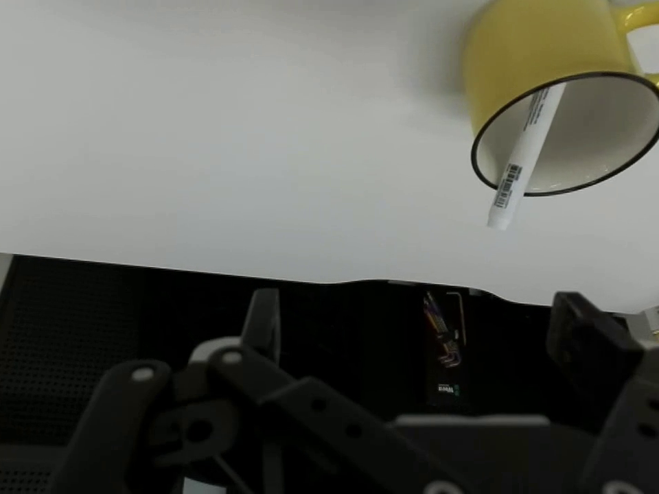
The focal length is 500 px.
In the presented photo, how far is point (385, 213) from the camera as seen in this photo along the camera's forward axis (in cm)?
48.3

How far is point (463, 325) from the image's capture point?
3.147ft

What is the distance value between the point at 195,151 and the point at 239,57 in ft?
0.340

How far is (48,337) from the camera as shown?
769mm

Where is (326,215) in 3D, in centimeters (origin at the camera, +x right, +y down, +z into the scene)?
(-0.3, -3.0, 48.4)

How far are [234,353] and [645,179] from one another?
0.444m

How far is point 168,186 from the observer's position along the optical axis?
1.454ft

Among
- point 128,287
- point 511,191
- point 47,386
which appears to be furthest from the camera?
point 128,287

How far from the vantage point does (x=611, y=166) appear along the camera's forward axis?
0.959ft

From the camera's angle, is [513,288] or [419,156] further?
[513,288]

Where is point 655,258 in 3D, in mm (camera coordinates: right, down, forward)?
(361, 13, 564)

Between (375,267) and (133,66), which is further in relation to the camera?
(375,267)

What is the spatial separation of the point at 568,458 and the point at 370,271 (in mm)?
499

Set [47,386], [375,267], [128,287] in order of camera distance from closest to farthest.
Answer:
[375,267] → [47,386] → [128,287]

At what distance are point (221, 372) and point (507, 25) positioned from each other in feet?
0.819

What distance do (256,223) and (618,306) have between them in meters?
0.508

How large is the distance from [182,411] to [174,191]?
1.202ft

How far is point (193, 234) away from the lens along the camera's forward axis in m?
0.513

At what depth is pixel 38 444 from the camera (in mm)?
697

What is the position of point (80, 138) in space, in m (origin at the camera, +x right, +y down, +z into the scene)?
(-0.193, -0.084, 0.388)

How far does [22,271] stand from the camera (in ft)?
2.641

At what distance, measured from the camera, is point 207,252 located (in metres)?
0.547

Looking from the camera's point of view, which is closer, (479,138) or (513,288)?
(479,138)
